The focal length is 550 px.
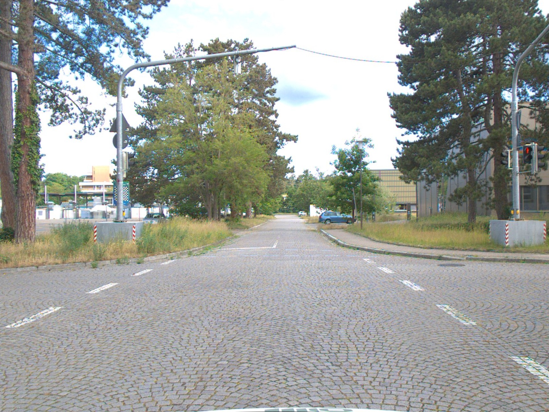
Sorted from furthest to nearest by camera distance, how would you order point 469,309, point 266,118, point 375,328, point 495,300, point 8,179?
point 266,118 → point 8,179 → point 495,300 → point 469,309 → point 375,328

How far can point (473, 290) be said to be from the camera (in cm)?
1021

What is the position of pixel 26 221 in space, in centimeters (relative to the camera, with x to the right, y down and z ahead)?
(-860, 53, 1930)

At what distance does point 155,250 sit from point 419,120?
20833 millimetres

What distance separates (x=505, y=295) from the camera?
9.68m

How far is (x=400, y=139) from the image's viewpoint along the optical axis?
36.9m

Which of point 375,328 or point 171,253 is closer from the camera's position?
point 375,328

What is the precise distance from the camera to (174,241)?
20.2m

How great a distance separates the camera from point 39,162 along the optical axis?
1957 cm

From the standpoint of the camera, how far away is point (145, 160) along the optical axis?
5188 cm

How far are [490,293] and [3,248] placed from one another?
1570 centimetres

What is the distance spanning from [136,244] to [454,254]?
1078 cm

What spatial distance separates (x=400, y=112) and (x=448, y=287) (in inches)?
1054

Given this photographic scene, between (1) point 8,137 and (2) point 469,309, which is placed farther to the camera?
(1) point 8,137

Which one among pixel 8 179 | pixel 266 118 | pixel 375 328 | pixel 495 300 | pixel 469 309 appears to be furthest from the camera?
pixel 266 118

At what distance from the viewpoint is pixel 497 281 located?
37.4 ft

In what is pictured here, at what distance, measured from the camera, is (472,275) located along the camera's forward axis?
12.5 metres

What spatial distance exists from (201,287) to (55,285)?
3.29 meters

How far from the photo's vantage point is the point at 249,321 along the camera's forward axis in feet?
24.8

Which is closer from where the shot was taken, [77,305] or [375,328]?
[375,328]

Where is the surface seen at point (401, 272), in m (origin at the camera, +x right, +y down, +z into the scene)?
(3.07, 1.52, 13.36)

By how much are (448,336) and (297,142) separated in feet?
185

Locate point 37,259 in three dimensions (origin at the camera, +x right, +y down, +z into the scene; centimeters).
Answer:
(-684, 147, 1610)
